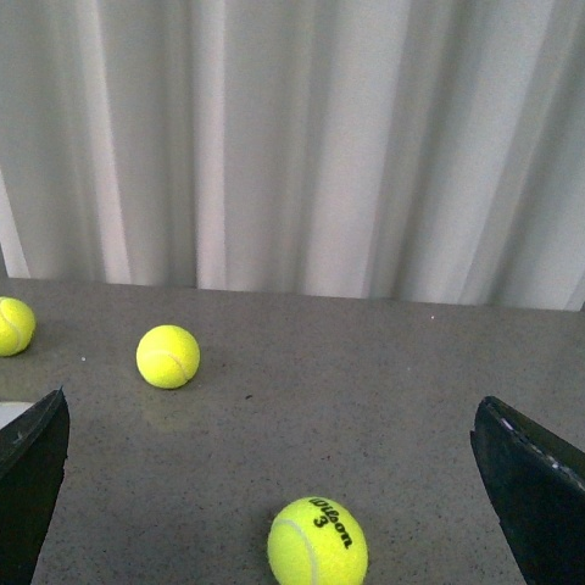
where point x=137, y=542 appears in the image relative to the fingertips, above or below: below
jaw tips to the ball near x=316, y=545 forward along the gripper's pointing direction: 11.4 cm
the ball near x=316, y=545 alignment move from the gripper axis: right: 5.1 cm, then down: 22.3 cm
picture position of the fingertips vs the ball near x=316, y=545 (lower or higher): higher
